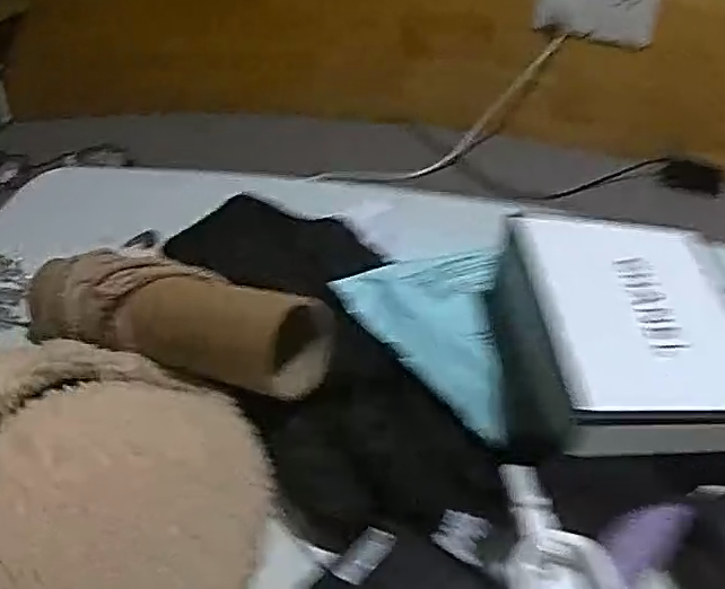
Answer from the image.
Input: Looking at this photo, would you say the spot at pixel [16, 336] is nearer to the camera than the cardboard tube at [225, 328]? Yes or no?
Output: No.
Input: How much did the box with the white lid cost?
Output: Can't tell from the photo.
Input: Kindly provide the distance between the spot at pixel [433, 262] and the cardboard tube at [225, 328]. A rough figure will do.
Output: 11 centimetres.
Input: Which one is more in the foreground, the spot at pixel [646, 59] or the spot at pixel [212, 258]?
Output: The spot at pixel [212, 258].
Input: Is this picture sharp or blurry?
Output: Blurry
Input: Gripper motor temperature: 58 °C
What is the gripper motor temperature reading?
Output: The gripper motor temperature reads 58 °C.
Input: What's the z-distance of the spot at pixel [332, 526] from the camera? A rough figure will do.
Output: 27 centimetres.
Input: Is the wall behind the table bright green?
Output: No, it's a yellowish-brown wood colour.
